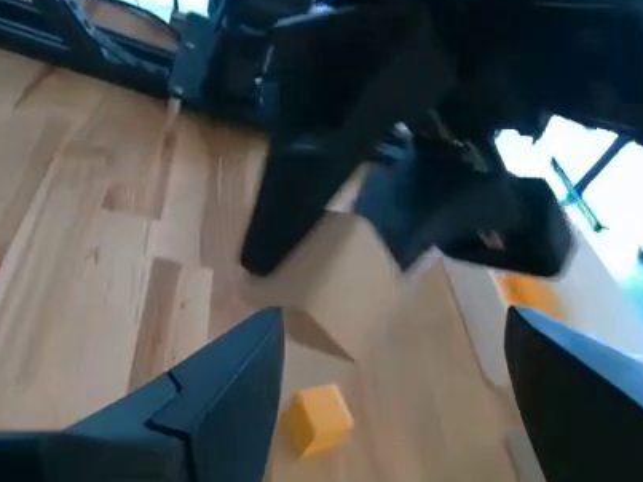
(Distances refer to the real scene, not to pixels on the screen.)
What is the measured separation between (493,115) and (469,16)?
0.03m

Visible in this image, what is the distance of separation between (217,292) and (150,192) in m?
0.11

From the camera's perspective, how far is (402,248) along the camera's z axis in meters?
0.17

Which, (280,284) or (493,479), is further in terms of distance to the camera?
(493,479)

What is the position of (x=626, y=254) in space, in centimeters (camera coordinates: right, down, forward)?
(179.7, 8.0, 293.9)

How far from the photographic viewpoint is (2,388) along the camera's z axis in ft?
0.94

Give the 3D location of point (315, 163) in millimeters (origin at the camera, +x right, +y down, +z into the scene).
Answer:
(-2, -24, 164)

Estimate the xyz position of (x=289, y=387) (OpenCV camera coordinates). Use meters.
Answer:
(-0.021, 0.101, 0.360)

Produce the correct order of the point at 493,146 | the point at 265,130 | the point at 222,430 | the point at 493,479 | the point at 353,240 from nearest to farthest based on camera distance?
the point at 222,430, the point at 353,240, the point at 493,146, the point at 493,479, the point at 265,130

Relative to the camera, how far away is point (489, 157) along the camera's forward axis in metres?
0.18

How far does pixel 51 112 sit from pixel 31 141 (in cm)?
4.8

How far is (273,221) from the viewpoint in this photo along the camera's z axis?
0.551 feet

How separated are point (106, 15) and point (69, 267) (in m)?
0.40

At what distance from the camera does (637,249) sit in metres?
3.04

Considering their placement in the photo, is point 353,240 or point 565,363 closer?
point 565,363

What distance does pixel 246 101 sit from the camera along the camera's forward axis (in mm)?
555

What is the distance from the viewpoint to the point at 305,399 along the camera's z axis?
0.32 m

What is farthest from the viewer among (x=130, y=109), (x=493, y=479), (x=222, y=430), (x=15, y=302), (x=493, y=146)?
(x=130, y=109)

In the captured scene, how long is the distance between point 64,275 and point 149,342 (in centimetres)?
7.3

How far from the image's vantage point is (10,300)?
1.057 ft

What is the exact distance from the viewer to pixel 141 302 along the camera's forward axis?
14.12 inches

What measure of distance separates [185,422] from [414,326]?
40.9 centimetres
